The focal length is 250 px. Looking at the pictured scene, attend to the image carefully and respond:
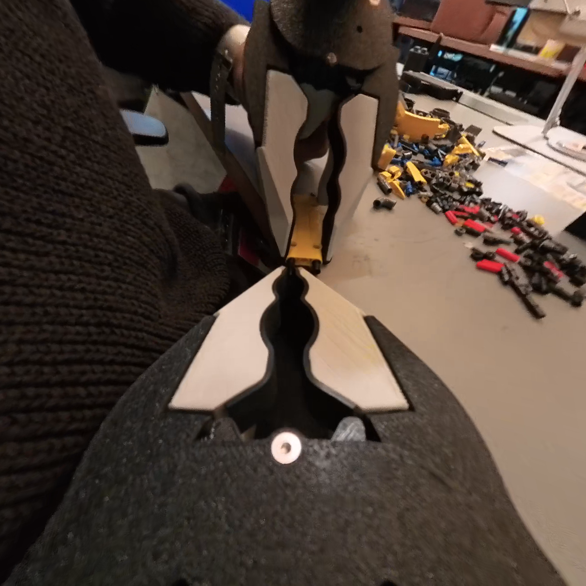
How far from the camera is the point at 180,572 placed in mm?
37

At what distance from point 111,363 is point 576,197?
0.48m

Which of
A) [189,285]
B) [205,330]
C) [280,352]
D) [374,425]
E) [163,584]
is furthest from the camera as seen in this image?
[189,285]

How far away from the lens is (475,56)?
5.019 ft

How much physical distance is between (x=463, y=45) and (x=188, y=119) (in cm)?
177.6

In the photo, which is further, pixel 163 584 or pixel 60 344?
pixel 60 344

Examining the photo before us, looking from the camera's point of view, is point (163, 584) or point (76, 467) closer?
point (163, 584)

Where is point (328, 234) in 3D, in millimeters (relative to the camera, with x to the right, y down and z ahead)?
(23, -38, 157)

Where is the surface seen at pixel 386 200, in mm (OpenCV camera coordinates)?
(83, -82, 218)

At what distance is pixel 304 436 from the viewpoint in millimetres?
106

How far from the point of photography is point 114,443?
0.06m

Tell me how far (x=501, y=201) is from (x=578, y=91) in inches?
74.88

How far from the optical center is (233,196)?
33.7 centimetres

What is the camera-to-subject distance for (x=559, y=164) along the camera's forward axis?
377 millimetres

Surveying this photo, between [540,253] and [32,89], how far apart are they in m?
0.33

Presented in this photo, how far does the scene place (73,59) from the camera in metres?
0.11

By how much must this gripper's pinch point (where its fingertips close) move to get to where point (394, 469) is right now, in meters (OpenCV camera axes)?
(0.020, 0.050, -0.104)

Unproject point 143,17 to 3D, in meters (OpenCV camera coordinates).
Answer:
(-0.126, -0.232, 0.207)

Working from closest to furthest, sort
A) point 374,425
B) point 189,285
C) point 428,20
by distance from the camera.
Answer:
point 374,425 < point 189,285 < point 428,20

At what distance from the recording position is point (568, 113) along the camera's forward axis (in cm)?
140.1

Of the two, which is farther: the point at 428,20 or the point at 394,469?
the point at 428,20

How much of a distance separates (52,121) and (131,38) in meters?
0.21

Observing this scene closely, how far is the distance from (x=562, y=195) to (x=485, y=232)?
19.4 centimetres

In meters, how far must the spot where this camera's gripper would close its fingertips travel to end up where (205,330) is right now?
0.08

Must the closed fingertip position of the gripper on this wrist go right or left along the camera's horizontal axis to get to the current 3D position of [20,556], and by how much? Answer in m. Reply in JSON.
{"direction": "left", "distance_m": 0.065}

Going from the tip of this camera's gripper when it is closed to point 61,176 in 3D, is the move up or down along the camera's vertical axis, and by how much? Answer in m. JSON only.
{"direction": "up", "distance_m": 0.027}

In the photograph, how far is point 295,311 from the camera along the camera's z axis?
0.462 ft
